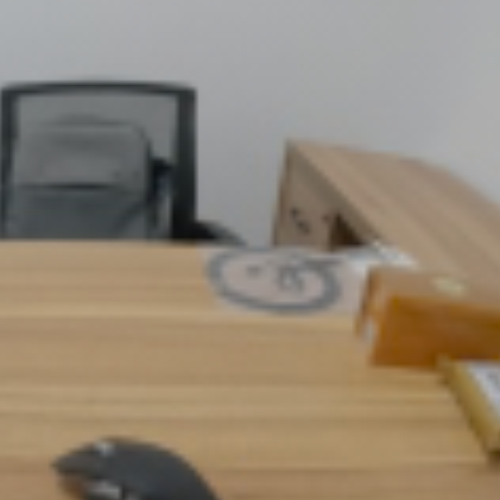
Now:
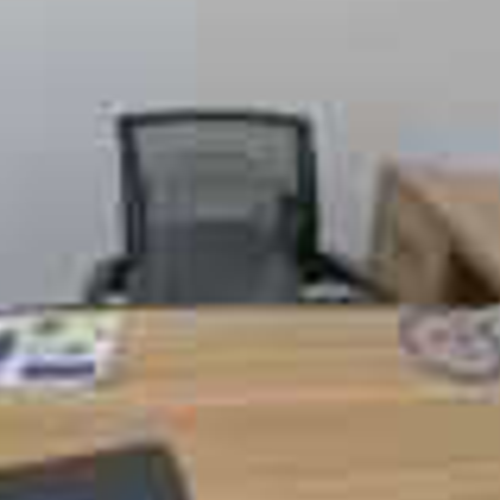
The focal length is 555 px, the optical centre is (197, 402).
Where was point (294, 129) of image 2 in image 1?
[178, 98]
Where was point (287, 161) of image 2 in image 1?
[168, 130]
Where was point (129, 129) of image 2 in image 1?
[11, 99]
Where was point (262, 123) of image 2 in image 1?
[146, 92]
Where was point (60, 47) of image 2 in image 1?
out of view
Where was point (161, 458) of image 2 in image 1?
out of view
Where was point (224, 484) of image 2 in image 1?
out of view
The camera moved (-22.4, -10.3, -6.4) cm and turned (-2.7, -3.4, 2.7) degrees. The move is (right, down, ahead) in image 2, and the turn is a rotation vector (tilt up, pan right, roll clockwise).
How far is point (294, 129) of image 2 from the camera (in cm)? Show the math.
In image 1: (178, 98)
Lens distortion: too large to triangulate
Estimated depth ≈ 110.3 cm
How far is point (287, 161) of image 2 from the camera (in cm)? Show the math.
In image 1: (168, 130)
Lens distortion: too large to triangulate
Estimated depth ≈ 111.5 cm
